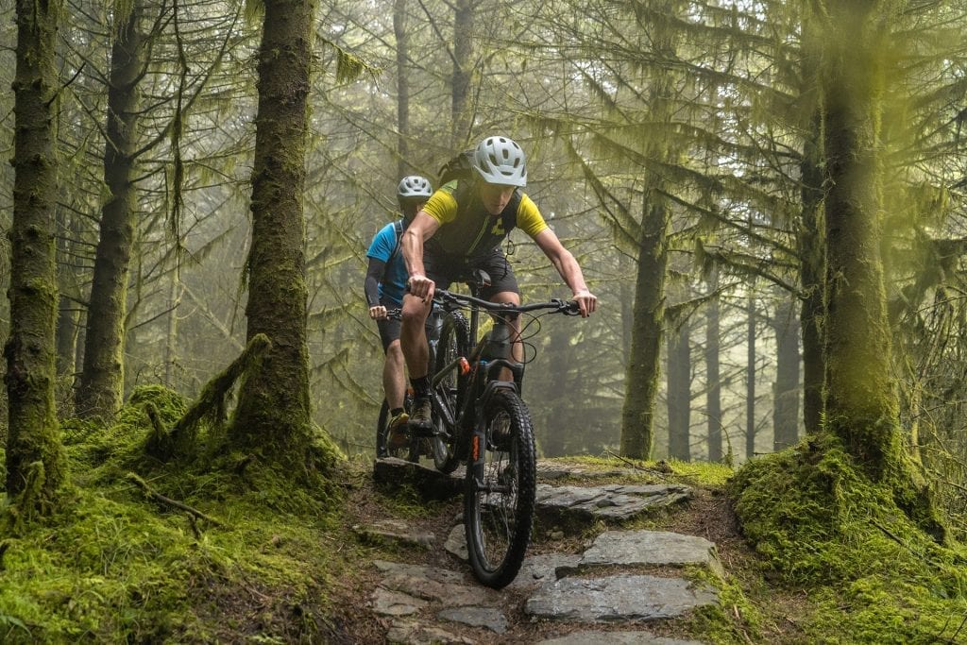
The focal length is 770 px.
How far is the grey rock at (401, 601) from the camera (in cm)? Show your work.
Edge pixels: (371, 593), (425, 607)
Physical size ≈ 31.0 cm
Size in pixels = √((425 − 371)² + (607 − 593)²) = 56 px
Distance = focal length × physical size ÷ size in pixels = 770 × 31.0 ÷ 56 = 426.2 cm
